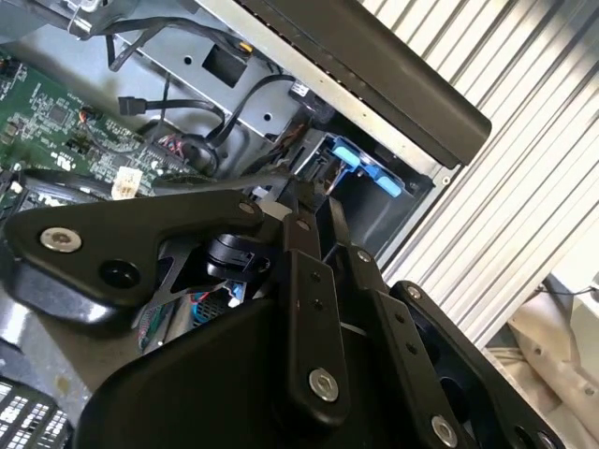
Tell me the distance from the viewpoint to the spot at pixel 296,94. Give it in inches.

8.4

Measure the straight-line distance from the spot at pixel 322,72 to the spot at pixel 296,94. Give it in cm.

3.4

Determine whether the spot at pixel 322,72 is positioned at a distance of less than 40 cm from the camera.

Yes

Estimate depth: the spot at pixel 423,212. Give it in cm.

21.5

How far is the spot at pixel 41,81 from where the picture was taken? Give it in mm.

295

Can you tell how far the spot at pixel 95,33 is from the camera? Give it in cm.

18.9

